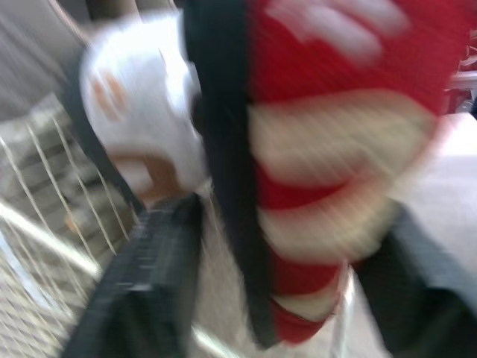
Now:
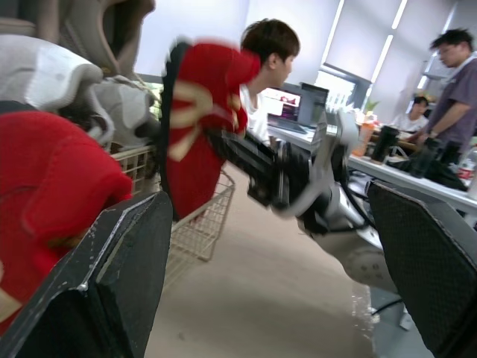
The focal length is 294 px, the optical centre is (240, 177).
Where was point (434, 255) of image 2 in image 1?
on the gripper
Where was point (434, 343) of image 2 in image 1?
on the gripper
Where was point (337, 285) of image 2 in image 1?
out of view
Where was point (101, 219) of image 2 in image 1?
on the gripper
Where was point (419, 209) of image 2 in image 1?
on the gripper
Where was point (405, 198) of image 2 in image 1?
on the gripper
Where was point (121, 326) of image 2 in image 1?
on the gripper
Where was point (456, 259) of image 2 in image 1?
on the gripper
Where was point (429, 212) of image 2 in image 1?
on the gripper
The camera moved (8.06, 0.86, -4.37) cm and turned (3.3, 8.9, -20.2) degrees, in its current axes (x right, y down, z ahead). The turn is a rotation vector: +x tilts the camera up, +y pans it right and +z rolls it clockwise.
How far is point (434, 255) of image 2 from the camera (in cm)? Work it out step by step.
In image 1: it moves with the camera, so can't triangulate
Depth ~ 6.7 cm
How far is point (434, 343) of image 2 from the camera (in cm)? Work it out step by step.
In image 1: it moves with the camera, so can't triangulate
Depth ~ 6.7 cm
